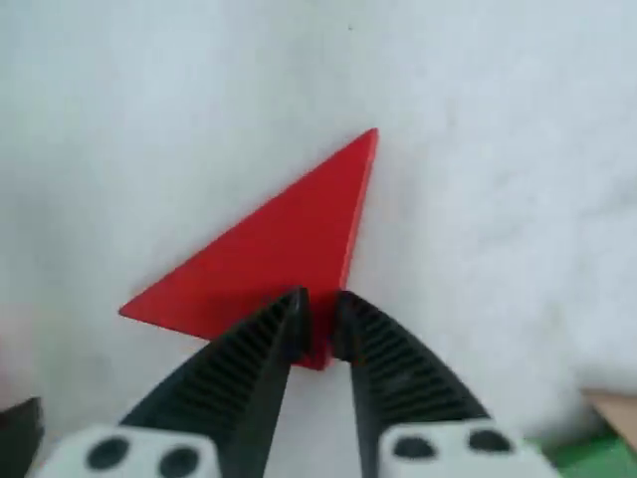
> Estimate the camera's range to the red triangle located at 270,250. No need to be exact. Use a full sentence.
Looking through the camera, the red triangle located at 270,250 is about 0.14 m away.
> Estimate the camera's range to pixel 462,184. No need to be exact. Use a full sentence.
Looking through the camera, pixel 462,184 is about 0.14 m away.
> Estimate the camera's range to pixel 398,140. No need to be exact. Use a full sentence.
Looking through the camera, pixel 398,140 is about 0.14 m away.
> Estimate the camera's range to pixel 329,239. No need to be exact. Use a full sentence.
Looking through the camera, pixel 329,239 is about 0.14 m away.
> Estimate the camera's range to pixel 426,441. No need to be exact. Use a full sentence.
Looking through the camera, pixel 426,441 is about 0.08 m away.
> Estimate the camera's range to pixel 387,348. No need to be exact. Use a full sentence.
Looking through the camera, pixel 387,348 is about 0.10 m away.
